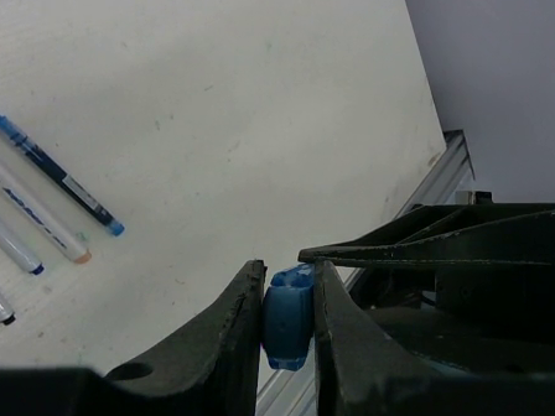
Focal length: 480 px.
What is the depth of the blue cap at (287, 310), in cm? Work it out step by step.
Physical size ~ 2.6 cm
Opposite edges: (286, 369), (289, 269)
Size in the image = sqrt((289 - 286)**2 + (369 - 269)**2) = 100 px
Depth = focal length * physical size / size in the image = 480 * 2.6 / 100 = 12.5 cm
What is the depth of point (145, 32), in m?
0.380
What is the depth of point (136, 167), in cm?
37.2
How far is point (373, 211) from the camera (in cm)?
62.5
